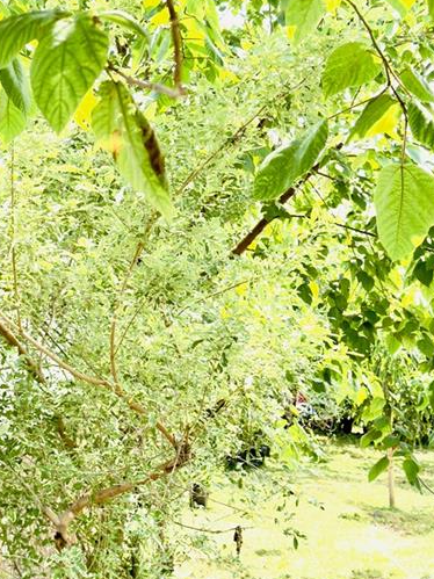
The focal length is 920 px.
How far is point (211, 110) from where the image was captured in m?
2.80

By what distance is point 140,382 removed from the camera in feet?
9.24

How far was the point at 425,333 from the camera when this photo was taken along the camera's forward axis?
2926mm

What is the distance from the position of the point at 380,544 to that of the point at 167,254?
17.4 ft

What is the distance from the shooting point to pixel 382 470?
2.38 meters

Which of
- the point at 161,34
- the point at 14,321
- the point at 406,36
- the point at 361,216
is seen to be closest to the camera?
the point at 161,34

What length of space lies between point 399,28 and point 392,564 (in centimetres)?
492

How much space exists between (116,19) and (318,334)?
3054mm

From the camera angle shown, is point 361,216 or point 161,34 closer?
point 161,34

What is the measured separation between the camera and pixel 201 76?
8.67 feet

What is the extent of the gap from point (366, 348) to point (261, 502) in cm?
69

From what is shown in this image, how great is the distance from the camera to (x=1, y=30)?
0.48 metres

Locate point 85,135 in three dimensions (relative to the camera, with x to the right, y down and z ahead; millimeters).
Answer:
(-433, -507, 3000)

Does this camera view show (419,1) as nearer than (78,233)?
Yes

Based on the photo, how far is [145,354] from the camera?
9.05 feet

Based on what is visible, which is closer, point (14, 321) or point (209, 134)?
point (14, 321)

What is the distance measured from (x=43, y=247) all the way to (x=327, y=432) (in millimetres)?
7657

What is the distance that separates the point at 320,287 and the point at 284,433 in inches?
23.2

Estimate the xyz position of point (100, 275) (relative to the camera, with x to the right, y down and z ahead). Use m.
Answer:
(-0.35, -0.04, 2.76)

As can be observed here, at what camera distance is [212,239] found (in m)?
2.84

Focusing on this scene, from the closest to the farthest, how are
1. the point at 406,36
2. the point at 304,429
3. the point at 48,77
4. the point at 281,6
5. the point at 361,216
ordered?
the point at 281,6
the point at 48,77
the point at 406,36
the point at 361,216
the point at 304,429

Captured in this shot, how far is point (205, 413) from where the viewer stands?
310 centimetres

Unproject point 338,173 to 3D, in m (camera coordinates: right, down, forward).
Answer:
(0.35, -0.34, 2.76)
